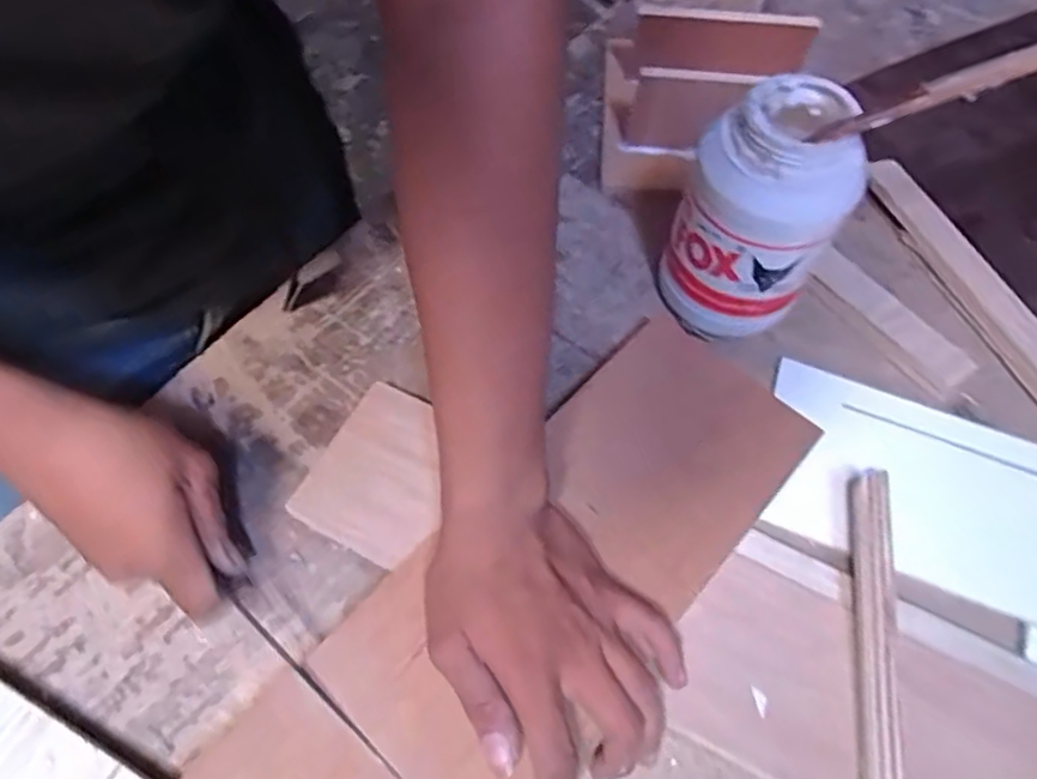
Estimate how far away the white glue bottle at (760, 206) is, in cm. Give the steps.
Opposite edges: (838, 83), (681, 324)
Actual size ≈ 18.4 cm
Size in pixels = √((838 − 681)² + (324 − 83)²) = 288 px
Focal length ≈ 710 px
Depth = focal length × actual size ÷ size in pixels = 710 × 18.4 ÷ 288 = 45.4 cm
